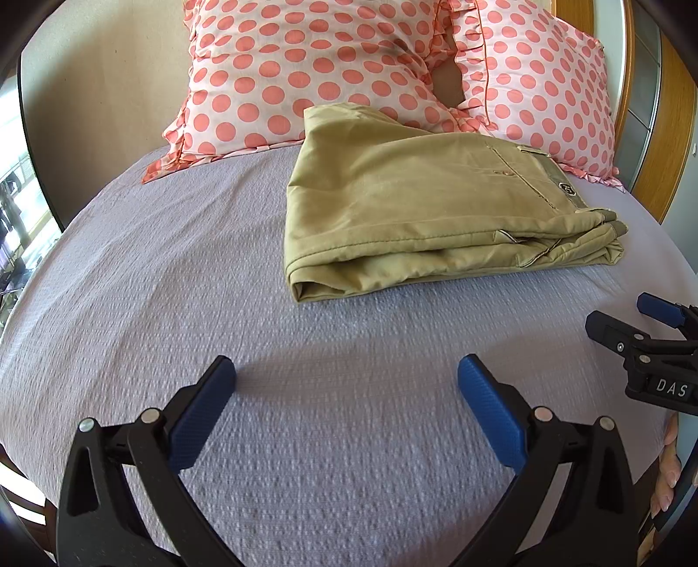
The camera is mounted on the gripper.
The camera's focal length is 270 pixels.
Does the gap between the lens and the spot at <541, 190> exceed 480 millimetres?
No.
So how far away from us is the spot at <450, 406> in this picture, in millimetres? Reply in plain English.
In this image, the depth of the spot at <450, 406> is roughly 102 millimetres.
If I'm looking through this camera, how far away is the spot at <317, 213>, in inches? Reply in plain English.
The spot at <317, 213> appears at a camera distance of 6.4 inches.
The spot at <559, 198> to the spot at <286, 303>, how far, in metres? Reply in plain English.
The vector from the spot at <559, 198> to the spot at <286, 303> has a length of 0.276 metres.
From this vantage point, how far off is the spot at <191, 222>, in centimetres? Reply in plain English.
From where the picture was taken, the spot at <191, 222> is about 19.7 centimetres away.
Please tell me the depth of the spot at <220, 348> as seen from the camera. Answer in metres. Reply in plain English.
The depth of the spot at <220, 348> is 0.121 metres.
